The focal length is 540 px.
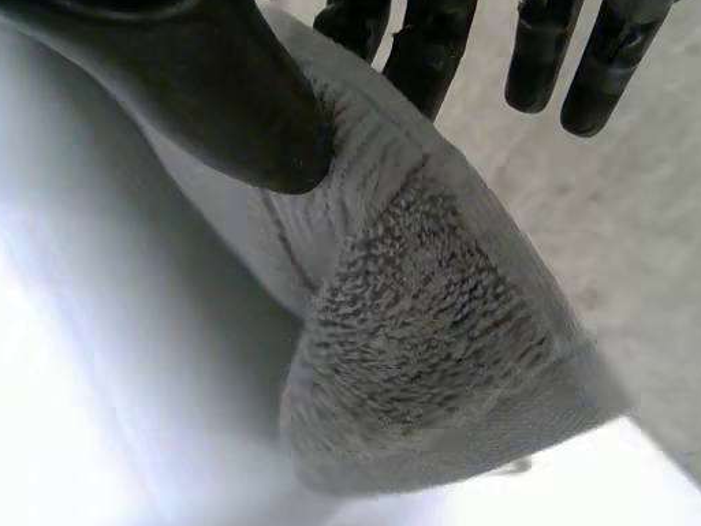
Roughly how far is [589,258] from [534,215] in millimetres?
87

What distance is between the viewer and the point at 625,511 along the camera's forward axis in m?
0.456

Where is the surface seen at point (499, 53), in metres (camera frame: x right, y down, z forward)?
(0.200, -0.281, 0.707)

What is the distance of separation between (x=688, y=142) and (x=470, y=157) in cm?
26.5

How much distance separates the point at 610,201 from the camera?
2.022 feet

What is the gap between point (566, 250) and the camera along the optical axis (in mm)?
648

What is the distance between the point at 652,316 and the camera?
0.586 m

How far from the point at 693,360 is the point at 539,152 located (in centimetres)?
29.8

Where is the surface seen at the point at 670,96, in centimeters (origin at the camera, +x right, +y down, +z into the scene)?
(35.6, -18.5, 57.6)

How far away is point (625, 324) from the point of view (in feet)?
1.982

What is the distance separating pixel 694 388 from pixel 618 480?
0.154 metres

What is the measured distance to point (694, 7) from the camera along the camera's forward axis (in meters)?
0.560

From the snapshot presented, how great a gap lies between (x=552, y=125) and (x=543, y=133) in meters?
0.015

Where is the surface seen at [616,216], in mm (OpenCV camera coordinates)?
(310, -54, 611)

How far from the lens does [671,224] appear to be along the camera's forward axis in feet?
1.883

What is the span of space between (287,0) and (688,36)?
680mm

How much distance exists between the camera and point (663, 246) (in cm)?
58.0

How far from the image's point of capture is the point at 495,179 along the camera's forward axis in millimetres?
712
